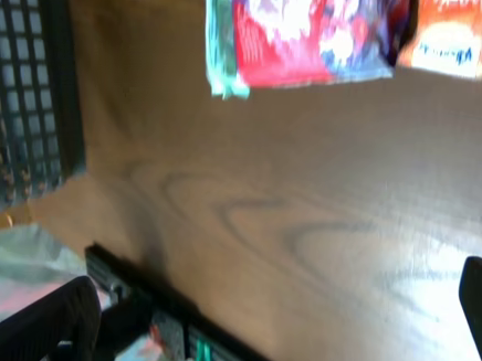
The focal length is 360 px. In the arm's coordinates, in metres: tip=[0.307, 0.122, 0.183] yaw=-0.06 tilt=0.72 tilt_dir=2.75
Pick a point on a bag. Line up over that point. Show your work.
Bag: at (305, 24)
Spot straight below the gripper: (451, 173)
Error right in the picture ≈ -0.077 m
Error up in the picture ≈ 0.094 m
Picture right, in the arm's axes = (cos(yaw), sin(yaw)) = (cos(-0.06), sin(-0.06)) = (0.998, -0.060)
Picture up, in the arm's axes = (-sin(yaw), cos(yaw)) = (0.060, 0.998)
Move = error right × picture right + error up × picture up = -0.077 × (0.998, -0.060) + 0.094 × (0.060, 0.998) = (-0.071, 0.098) m
Target = tip + move = (0.307, 0.122) + (-0.071, 0.098) = (0.236, 0.220) m
Length of the move = √((-0.071)² + 0.098²) = 0.121 m
Lined up before moving (within 0.02 m)? 0.121 ≥ 0.02, so no
